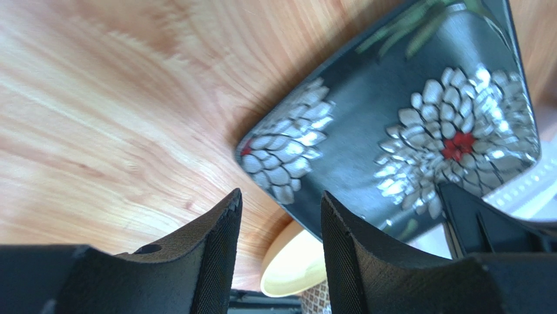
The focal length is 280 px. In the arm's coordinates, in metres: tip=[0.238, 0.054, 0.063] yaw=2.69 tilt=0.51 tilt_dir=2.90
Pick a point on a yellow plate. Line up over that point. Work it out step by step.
Yellow plate: at (293, 271)
Going straight down, the gripper lands at: (238, 132)
Offset right in the image ≈ 0.053 m
Offset up in the image ≈ -0.268 m
Image right, in the arm's axes = (cos(yaw), sin(yaw)) = (cos(2.69), sin(2.69)) = (-0.900, 0.436)
Image up, in the arm's axes = (-sin(yaw), cos(yaw)) = (-0.436, -0.900)
Move = offset right * image right + offset up * image up = 0.053 * (-0.900, 0.436) + (-0.268) * (-0.436, -0.900) = (0.069, 0.264) m
Target = tip + move = (0.238, 0.054) + (0.069, 0.264) = (0.307, 0.318) m
Distance to move = sqrt(0.069^2 + 0.264^2) = 0.273 m
Lined up to begin with (within 0.02 m)? 0.273 >= 0.02, so no
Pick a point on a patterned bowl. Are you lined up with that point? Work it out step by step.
Patterned bowl: at (407, 118)
Going straight down, the gripper lands at: (238, 132)
Offset right in the image ≈ 0.126 m
Offset up in the image ≈ -0.011 m (as if seen from straight overhead; perspective puts the point's pixel above the landing spot)
Image right, in the arm's axes = (cos(yaw), sin(yaw)) = (cos(2.69), sin(2.69)) = (-0.900, 0.436)
Image up, in the arm's axes = (-sin(yaw), cos(yaw)) = (-0.436, -0.900)
Move = offset right * image right + offset up * image up = 0.126 * (-0.900, 0.436) + (-0.011) * (-0.436, -0.900) = (-0.109, 0.065) m
Target = tip + move = (0.238, 0.054) + (-0.109, 0.065) = (0.129, 0.119) m
Distance to move = sqrt((-0.109)^2 + 0.065^2) = 0.127 m
Lined up (within 0.02 m)? 0.127 >= 0.02, so no
